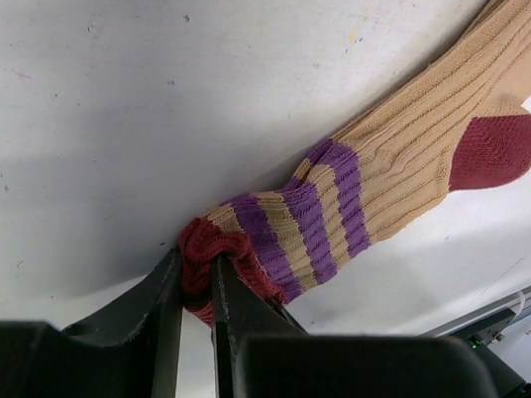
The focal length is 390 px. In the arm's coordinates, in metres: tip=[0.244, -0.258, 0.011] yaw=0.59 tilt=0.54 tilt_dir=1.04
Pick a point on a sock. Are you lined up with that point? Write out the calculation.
Sock: pixel (454, 130)
Going straight down, the gripper lands at: (198, 257)
Gap right in the picture ≈ 0.123 m
Gap up in the picture ≈ 0.029 m
Picture right, in the arm's axes = (cos(yaw), sin(yaw)) = (cos(0.59), sin(0.59)) = (0.831, 0.556)
Picture up, in the arm's axes = (-sin(yaw), cos(yaw)) = (-0.556, 0.831)
Move = gap right × picture right + gap up × picture up = 0.123 × (0.831, 0.556) + 0.029 × (-0.556, 0.831) = (0.086, 0.092) m
Goal = tip + move = (0.244, -0.258) + (0.086, 0.092) = (0.330, -0.166) m
Distance to move = √(0.086² + 0.092²) = 0.126 m
Lined up (within 0.02 m)? 0.126 ≥ 0.02, so no
